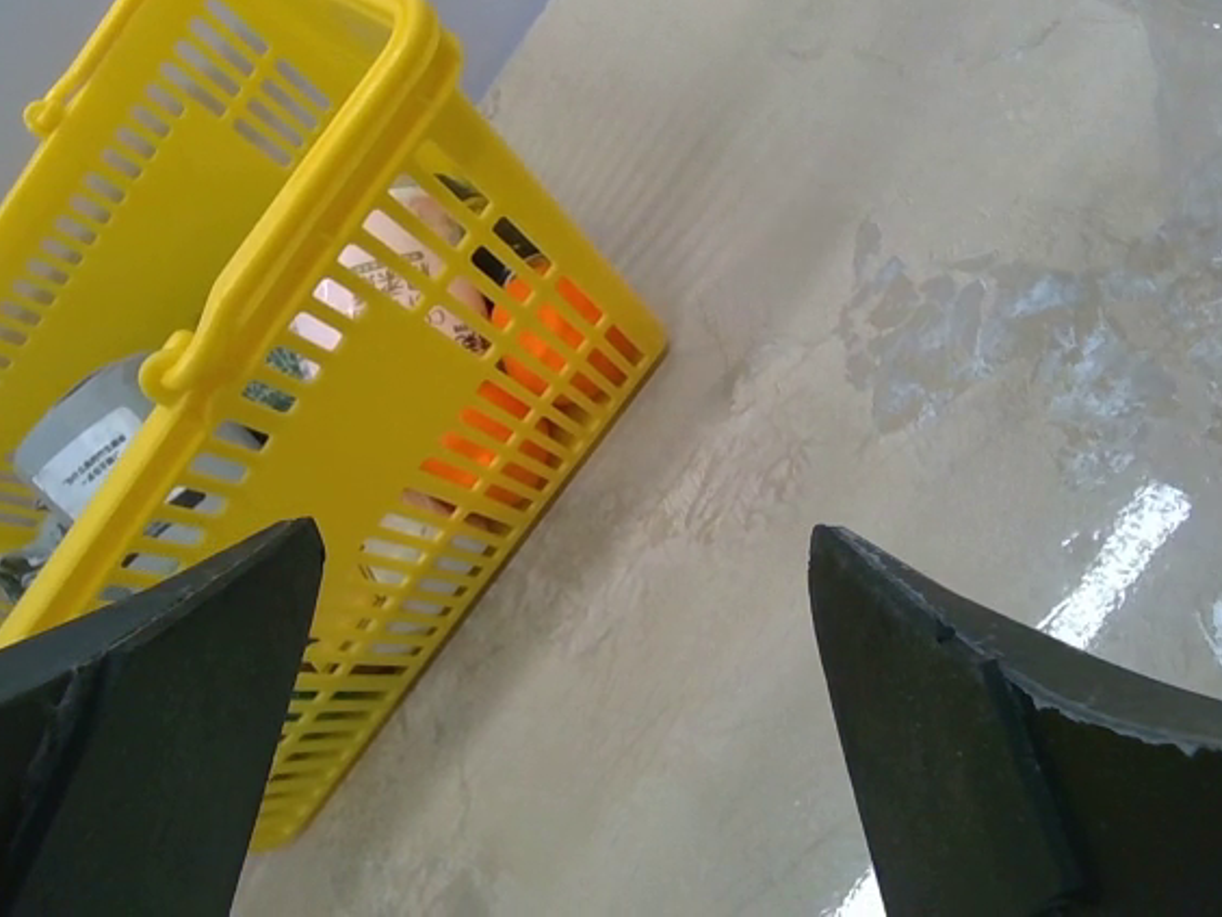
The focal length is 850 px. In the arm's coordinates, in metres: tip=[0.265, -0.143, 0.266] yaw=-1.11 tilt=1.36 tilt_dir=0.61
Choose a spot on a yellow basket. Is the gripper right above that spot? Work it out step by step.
Yellow basket: pixel (313, 267)
Where the gripper would land: (952, 702)
Gap right in the picture ~ -0.129 m
Gap up in the picture ~ 0.128 m
Picture right, in the arm's axes = (cos(yaw), sin(yaw)) = (cos(-1.11), sin(-1.11)) = (0.445, -0.896)
Picture up, in the arm's axes = (-sin(yaw), cos(yaw)) = (0.896, 0.445)
Move = gap right * picture right + gap up * picture up = -0.129 * (0.445, -0.896) + 0.128 * (0.896, 0.445) = (0.057, 0.173) m
New position = tip + move = (0.265, -0.143) + (0.057, 0.173) = (0.322, 0.030) m
Length of the move = sqrt(0.057**2 + 0.173**2) = 0.182 m
Lined up (within 0.02 m)? 0.182 >= 0.02, so no
